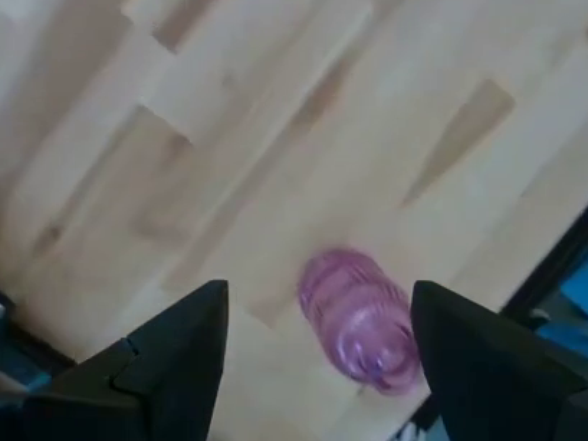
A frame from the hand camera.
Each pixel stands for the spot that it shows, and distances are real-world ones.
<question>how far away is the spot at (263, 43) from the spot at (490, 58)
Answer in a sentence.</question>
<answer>The straight-line distance between the spot at (490, 58) and the spot at (263, 43) is 6.6 inches.</answer>
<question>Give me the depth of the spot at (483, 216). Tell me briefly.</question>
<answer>The spot at (483, 216) sits 14.3 inches from the camera.</answer>
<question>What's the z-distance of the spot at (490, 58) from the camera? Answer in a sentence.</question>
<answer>The camera sees the spot at (490, 58) at a depth of 13.5 inches.</answer>
